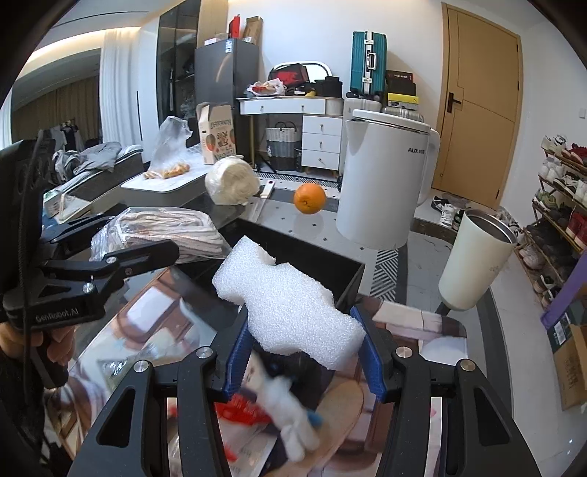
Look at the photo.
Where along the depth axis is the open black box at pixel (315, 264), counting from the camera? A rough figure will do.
The open black box at pixel (315, 264) sits 25 centimetres from the camera.

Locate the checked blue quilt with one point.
I can't find the checked blue quilt in this picture.

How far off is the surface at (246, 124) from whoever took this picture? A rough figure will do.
The camera sees the surface at (246, 124) at a depth of 200 centimetres.

